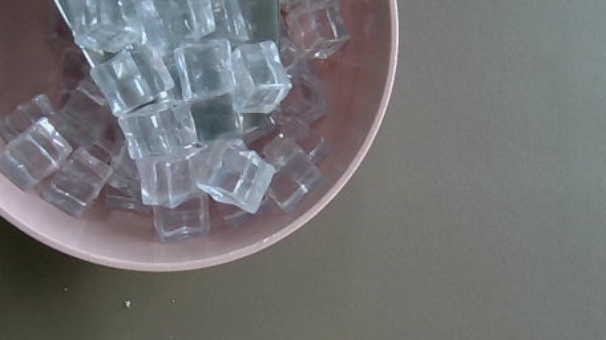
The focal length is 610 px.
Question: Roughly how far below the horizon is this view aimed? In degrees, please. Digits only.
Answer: 79

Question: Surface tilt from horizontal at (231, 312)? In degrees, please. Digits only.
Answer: 0

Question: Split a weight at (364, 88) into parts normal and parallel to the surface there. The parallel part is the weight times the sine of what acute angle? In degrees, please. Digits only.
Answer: 78

